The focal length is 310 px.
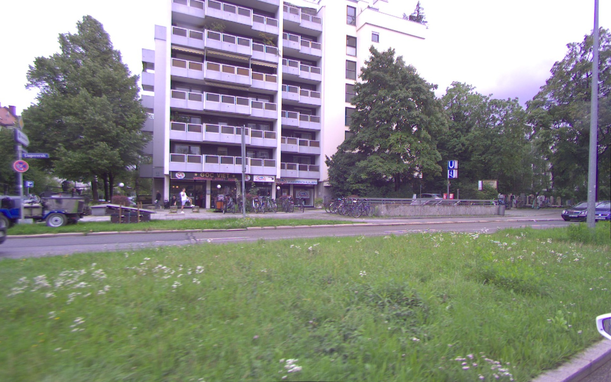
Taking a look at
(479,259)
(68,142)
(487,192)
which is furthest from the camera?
(487,192)

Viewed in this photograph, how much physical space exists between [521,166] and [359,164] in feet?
123

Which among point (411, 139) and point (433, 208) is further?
point (411, 139)

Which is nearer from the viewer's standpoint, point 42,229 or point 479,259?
point 479,259

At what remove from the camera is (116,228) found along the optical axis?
12.3 metres

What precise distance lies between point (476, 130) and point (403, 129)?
13.9m

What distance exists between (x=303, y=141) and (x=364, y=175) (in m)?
11.0

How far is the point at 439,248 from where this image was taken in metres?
6.56

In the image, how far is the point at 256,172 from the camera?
3188cm

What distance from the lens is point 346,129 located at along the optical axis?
127 ft

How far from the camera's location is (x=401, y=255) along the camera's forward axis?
619 centimetres

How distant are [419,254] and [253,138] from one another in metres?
27.3

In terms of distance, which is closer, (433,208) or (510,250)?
(510,250)

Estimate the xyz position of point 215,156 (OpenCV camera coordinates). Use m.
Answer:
(-8.74, -3.31, 29.67)

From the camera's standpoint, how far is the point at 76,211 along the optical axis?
13121mm

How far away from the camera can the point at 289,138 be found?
35.5m

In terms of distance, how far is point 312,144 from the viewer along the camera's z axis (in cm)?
3721

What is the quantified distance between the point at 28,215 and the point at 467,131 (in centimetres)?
4851

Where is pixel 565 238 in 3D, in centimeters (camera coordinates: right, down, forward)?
(776, 131, 943)

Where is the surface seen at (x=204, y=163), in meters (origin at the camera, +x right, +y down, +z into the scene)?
(-9.62, -2.66, 29.14)

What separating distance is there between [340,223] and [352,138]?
15.5 meters

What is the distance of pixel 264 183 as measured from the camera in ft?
110

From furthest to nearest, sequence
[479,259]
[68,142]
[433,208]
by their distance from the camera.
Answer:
[68,142] > [433,208] > [479,259]
